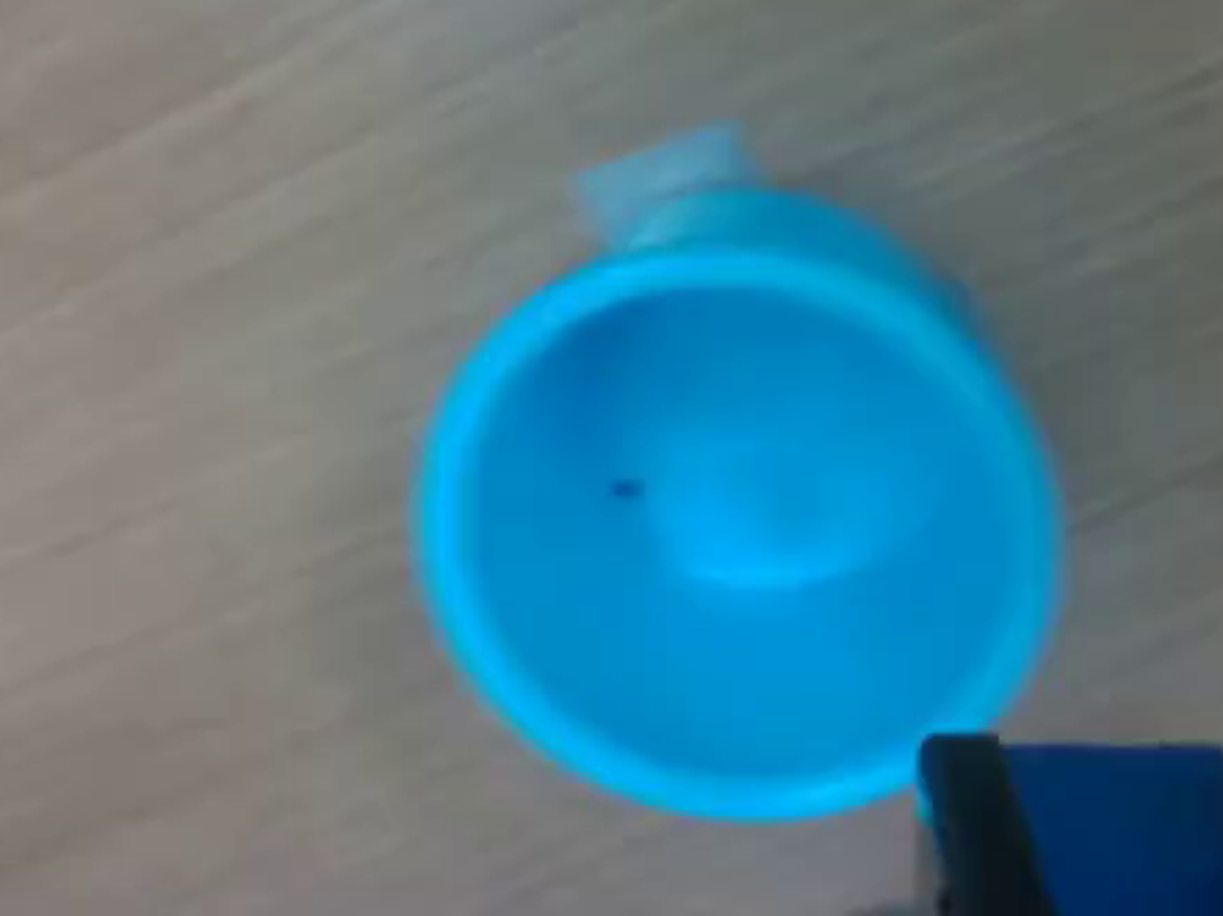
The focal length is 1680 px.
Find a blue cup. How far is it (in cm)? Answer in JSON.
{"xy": [740, 527], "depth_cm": 33.8}
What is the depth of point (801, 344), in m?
0.33
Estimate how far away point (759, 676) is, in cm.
30.9
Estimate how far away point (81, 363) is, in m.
0.34
